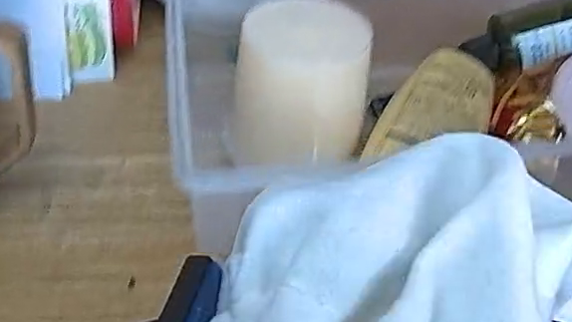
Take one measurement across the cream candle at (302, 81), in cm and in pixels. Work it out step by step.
Real size ≈ 5.1 cm
Endpoints: (236, 75), (366, 87)
Size in pixels = sqrt((366 - 236)^2 + (87 - 75)^2) = 131 px
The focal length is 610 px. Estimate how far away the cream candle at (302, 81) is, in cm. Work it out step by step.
Depth = focal length * real size / size in pixels = 610 * 5.1 / 131 = 23.7 cm
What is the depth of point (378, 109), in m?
0.29
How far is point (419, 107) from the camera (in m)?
0.27
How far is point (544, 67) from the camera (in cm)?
32.8
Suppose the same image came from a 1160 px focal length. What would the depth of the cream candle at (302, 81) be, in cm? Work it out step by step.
Depth = focal length * real size / size in pixels = 1160 * 5.1 / 131 = 45.2 cm
